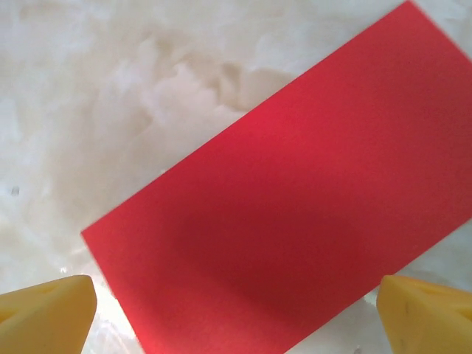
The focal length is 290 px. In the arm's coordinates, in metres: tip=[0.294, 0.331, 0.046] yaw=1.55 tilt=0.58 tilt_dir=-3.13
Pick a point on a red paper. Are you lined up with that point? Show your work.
Red paper: at (343, 177)
Where the gripper would land: (239, 271)
Error right in the image: about 0.047 m
Error up in the image: about 0.040 m
Image right, in the arm's axes = (cos(yaw), sin(yaw)) = (cos(1.55), sin(1.55)) = (0.021, 1.000)
Image up, in the arm's axes = (-sin(yaw), cos(yaw)) = (-1.000, 0.021)
Move = error right * image right + error up * image up = 0.047 * (0.021, 1.000) + 0.040 * (-1.000, 0.021) = (-0.039, 0.048) m
New position = tip + move = (0.294, 0.331) + (-0.039, 0.048) = (0.255, 0.379) m
Distance to move = sqrt((-0.039)^2 + 0.048^2) = 0.062 m
Lined up (within 0.02 m)? 0.062 >= 0.02, so no
